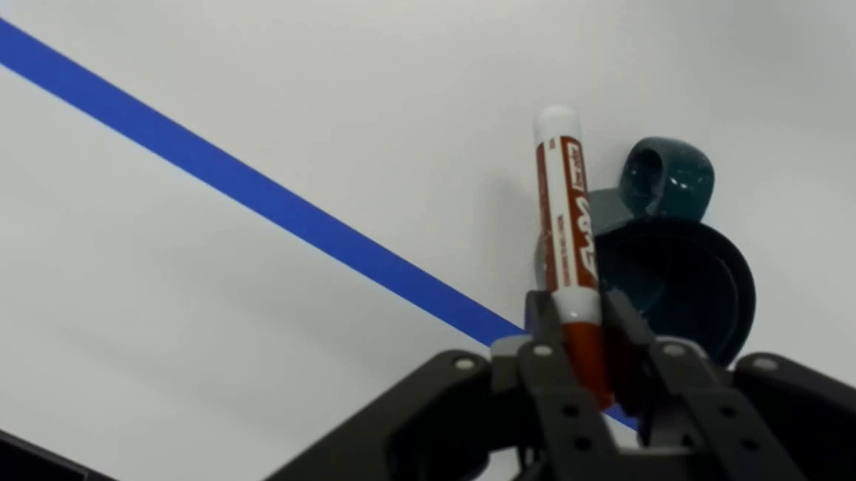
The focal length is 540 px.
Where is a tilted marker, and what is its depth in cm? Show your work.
Pixel: (568, 237)
Edges: (545, 261), (595, 255)
Size in the image = √((595 - 545)² + (261 - 255)²) = 50 px
True size ≈ 1.6 cm
Distance = focal length · true size / size in the image = 540 · 1.6 / 50 = 17.3 cm
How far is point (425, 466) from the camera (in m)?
0.106
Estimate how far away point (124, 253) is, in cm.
34.0
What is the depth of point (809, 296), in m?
0.363
